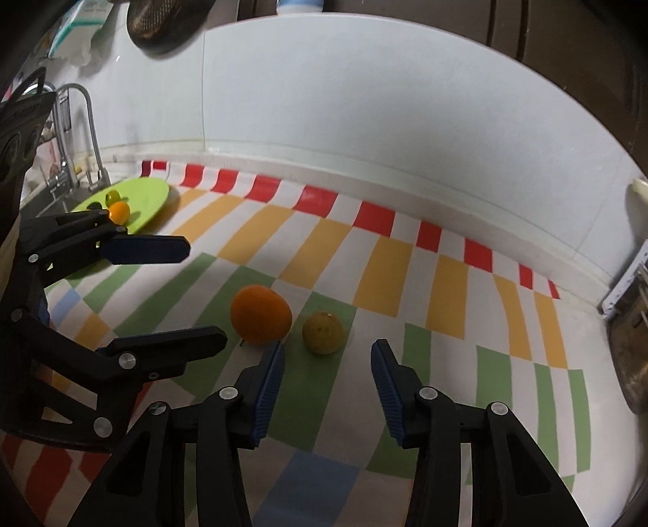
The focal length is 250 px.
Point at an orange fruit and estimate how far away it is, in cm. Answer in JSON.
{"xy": [259, 315], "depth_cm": 14.2}
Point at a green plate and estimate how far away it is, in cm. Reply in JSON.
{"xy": [145, 194], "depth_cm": 27.7}
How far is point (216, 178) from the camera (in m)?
0.318
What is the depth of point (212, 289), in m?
0.191
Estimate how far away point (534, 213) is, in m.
0.231
